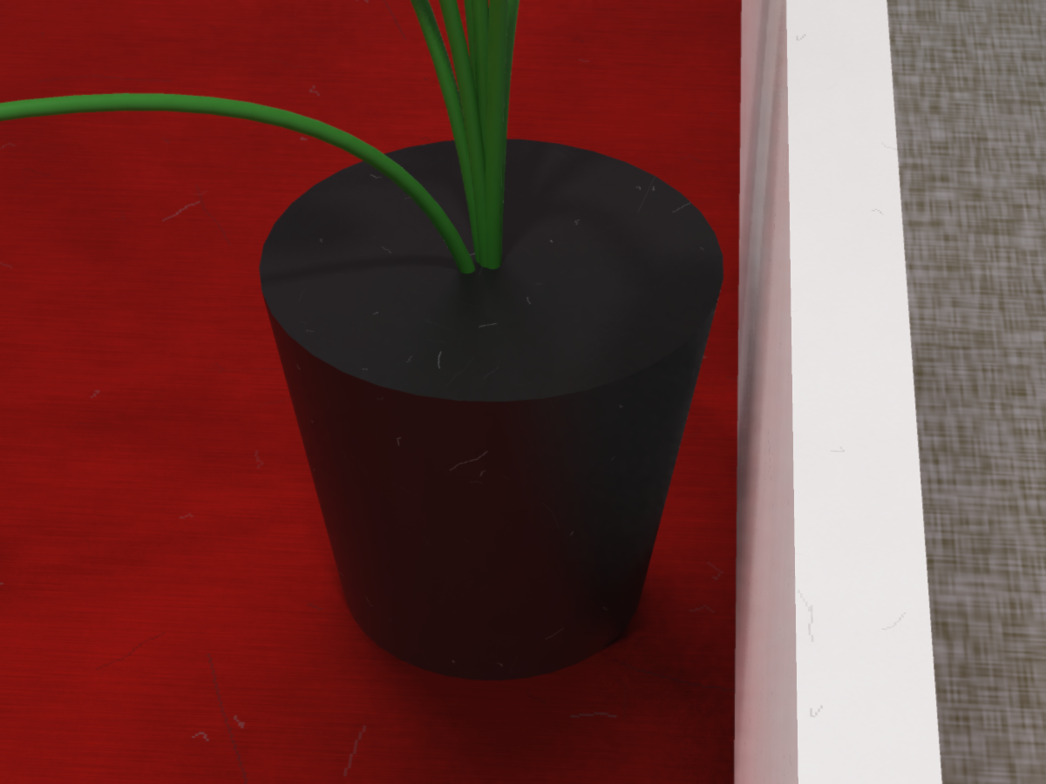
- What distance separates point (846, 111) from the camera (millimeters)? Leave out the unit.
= 551
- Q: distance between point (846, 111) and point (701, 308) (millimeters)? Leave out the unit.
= 167
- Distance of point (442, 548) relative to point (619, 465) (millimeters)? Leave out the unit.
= 49
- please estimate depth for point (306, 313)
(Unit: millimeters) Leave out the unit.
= 712
